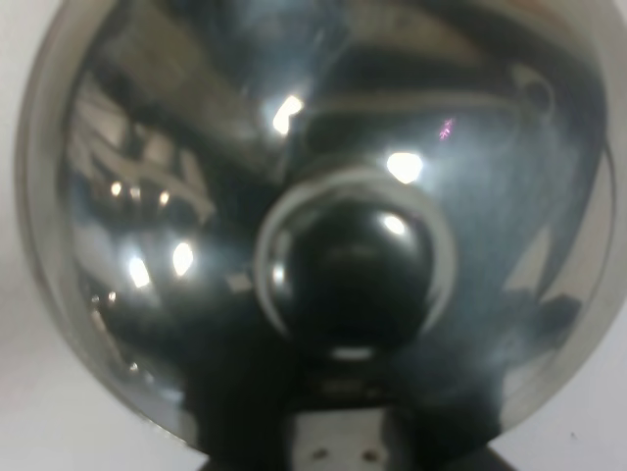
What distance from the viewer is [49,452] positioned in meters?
0.285

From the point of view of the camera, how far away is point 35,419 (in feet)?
0.860

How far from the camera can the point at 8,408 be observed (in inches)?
9.73

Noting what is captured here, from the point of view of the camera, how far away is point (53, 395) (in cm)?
25.8

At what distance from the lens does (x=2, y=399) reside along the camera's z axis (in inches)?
9.52

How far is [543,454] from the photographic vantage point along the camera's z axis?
1.197 feet
